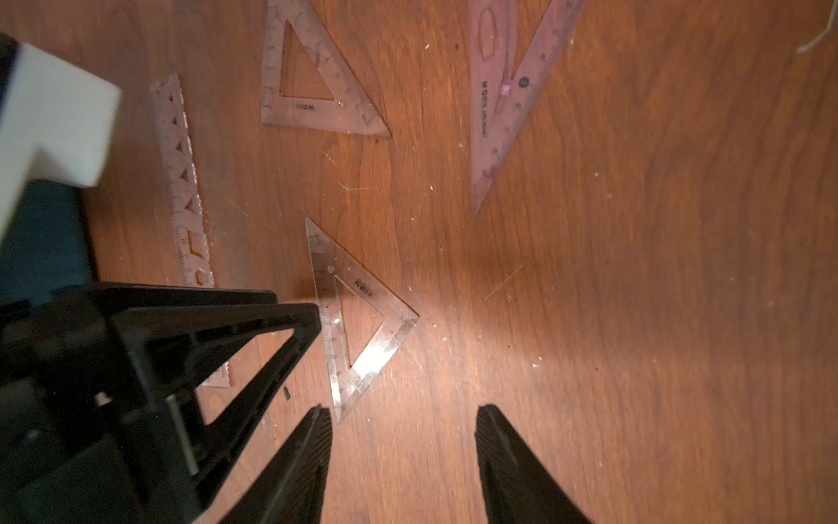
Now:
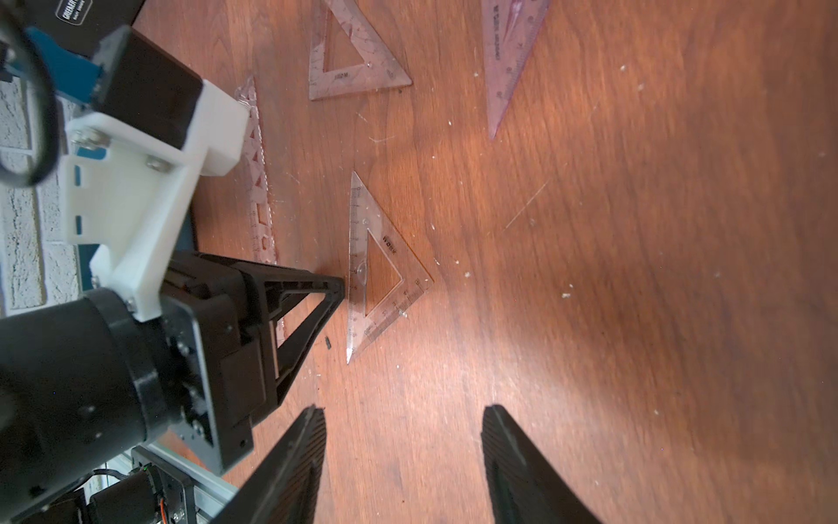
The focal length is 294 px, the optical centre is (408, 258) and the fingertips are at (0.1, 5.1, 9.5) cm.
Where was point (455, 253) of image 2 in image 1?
[433, 317]
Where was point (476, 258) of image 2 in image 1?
[454, 324]
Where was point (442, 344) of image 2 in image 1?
[416, 401]
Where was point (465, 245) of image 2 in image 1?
[443, 310]
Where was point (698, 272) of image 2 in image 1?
[640, 357]
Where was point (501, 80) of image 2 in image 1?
[486, 158]
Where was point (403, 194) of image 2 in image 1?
[378, 251]
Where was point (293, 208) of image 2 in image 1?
[240, 244]
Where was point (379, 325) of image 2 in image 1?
[351, 385]
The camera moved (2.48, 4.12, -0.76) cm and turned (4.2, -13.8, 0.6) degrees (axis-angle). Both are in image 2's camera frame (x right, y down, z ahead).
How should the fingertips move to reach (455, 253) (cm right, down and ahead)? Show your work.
Same point in image 1: (433, 317)
Lens distortion: small
With the camera's turn undone = (433, 317) rotated by (-4.2, 13.8, -0.6) degrees = (509, 343)
Disparity in y = 343 - 253 = 90 px
Pixels from centre = 343 - 258 = 85 px
Depth = (focal length * move down - pixels from centre * move ahead) / disparity = (294 * 4.12 - 85 * (-0.76)) / 90 = (1211.28 - (-64.6)) / 90 = 1275.88 / 90 = 14.2 cm
Right of the camera = (x - centre x) * depth / focal length = (455 - 408) * 14.2 / 294 = 2.3 cm
Down from the camera = (y - centre y) * depth / focal length = (253 - 258) * 14.2 / 294 = -0.2 cm
Offset = (right, down, depth) - fingertips = (2.3, -0.2, 14.2) - (0.1, 5.1, 9.5) = (2.2, -5.3, 4.7) cm
Between the fingers? no
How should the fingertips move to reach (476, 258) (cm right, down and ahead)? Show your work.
Same point in image 1: (454, 324)
Lens distortion: small
With the camera's turn undone = (454, 324) rotated by (-4.2, 13.8, -0.6) degrees = (534, 352)
Disparity in y = 352 - 258 = 94 px
Pixels from centre = 352 - 258 = 94 px
Depth = (focal length * move down - pixels from centre * move ahead) / disparity = (294 * 4.12 - 94 * (-0.76)) / 94 = (1211.28 - (-71.44)) / 94 = 1282.72 / 94 = 13.6 cm
Right of the camera = (x - centre x) * depth / focal length = (476 - 408) * 13.6 / 294 = 3.1 cm
Down from the camera = (y - centre y) * depth / focal length = (258 - 258) * 13.6 / 294 = 0.0 cm
Offset = (right, down, depth) - fingertips = (3.1, 0.0, 13.6) - (0.1, 5.1, 9.5) = (3.0, -5.1, 4.1) cm
Between the fingers? no
